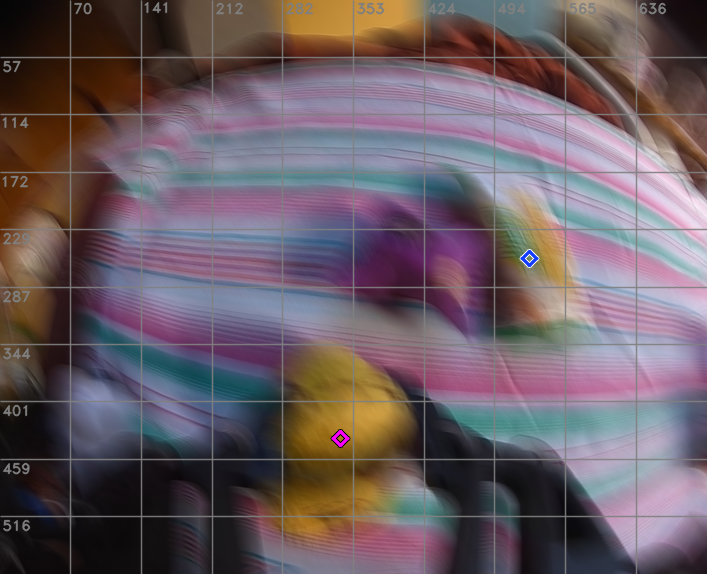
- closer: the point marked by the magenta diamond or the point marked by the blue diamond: The point marked by the magenta diamond.
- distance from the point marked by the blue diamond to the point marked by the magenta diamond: 11.8 cm.
